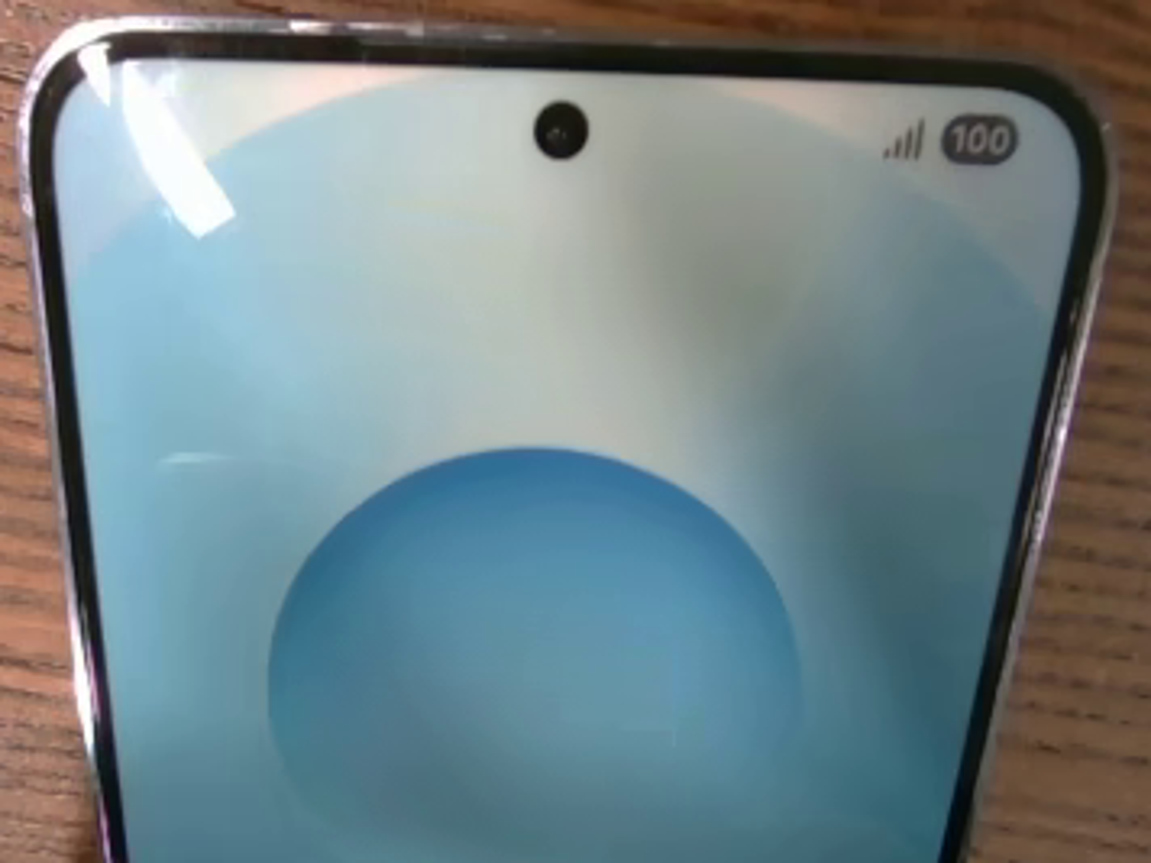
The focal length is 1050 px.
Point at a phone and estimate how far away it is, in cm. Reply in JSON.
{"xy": [564, 334], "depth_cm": 7.3}
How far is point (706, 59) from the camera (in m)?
0.069
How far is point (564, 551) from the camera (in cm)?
7.8
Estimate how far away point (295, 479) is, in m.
0.076
